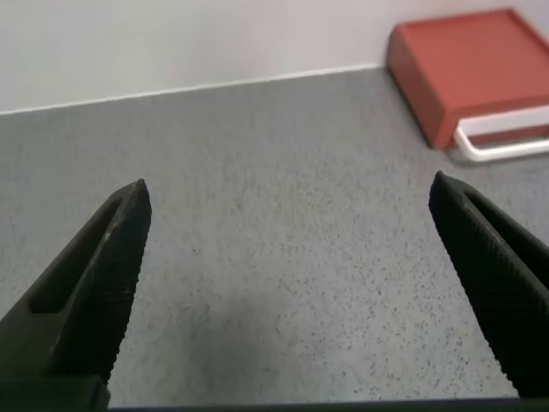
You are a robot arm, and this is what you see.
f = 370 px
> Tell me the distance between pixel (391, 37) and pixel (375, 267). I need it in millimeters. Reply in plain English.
A string stretched from pixel (391, 37) to pixel (375, 267) would measure 408 millimeters.
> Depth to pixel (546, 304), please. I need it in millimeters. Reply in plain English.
Along the camera's viewing axis, pixel (546, 304) is 74 millimeters out.
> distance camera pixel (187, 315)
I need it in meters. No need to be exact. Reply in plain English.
From the lens, pixel (187, 315) is about 0.42 meters away.
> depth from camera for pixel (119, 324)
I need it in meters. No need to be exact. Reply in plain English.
Pixel (119, 324) sits 0.09 meters from the camera.
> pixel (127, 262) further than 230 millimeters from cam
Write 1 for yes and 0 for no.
0
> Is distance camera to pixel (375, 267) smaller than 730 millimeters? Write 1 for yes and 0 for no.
1
